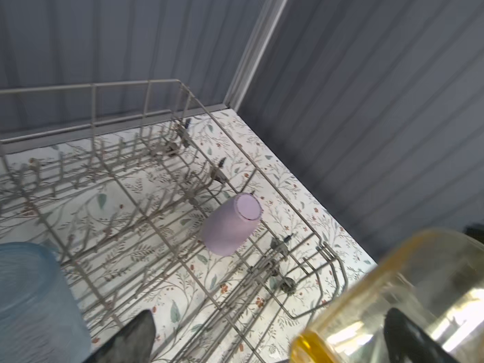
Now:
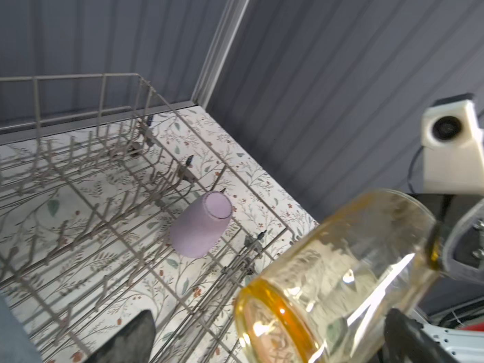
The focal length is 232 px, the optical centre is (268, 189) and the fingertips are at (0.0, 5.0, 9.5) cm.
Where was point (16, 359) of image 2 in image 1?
[73, 332]
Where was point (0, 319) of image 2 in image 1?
[63, 296]
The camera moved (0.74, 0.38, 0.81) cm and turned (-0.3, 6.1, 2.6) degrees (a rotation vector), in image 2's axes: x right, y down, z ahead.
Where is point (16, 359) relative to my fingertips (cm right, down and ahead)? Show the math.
In image 1: (73, 332)
Lens distortion: small
Corrected for the turn = (73, 332) rotated by (0.3, -6.1, -2.6) degrees = (35, 355)
Shift in x = 35 - 16 = 19 px
Pixels from centre = 35 - 268 = -233 px
Depth = (focal length · move right - pixels from centre · move ahead) / shift = (232 · 0.74 - (-233) · 0.81) / 19 = (171.68 - (-188.73)) / 19 = 360.41 / 19 = 19.0 cm
Right of the camera ≈ -20.8 cm
Down from the camera ≈ 13.1 cm
Offset = (right, down, depth) - fingertips = (-20.8, 13.1, 19.0) - (0.0, 5.0, 9.5) = (-20.8, 8.1, 9.5) cm
If I closed now, would that point be between the fingertips? no
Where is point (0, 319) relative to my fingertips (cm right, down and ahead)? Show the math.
In image 1: (63, 296)
Lens distortion: small
Corrected for the turn = (63, 296) rotated by (0.3, -6.1, -2.6) degrees = (21, 317)
Shift in x = 21 - 0 = 21 px
Pixels from centre = 21 - 268 = -247 px
Depth = (focal length · move right - pixels from centre · move ahead) / shift = (232 · 0.74 - (-247) · 0.81) / 21 = (171.68 - (-200.07)) / 21 = 371.75 / 21 = 17.7 cm
Right of the camera ≈ -20.6 cm
Down from the camera ≈ 9.4 cm
Offset = (right, down, depth) - fingertips = (-20.6, 9.4, 17.7) - (0.0, 5.0, 9.5) = (-20.6, 4.4, 8.2) cm
If I closed now, would that point be between the fingertips? no
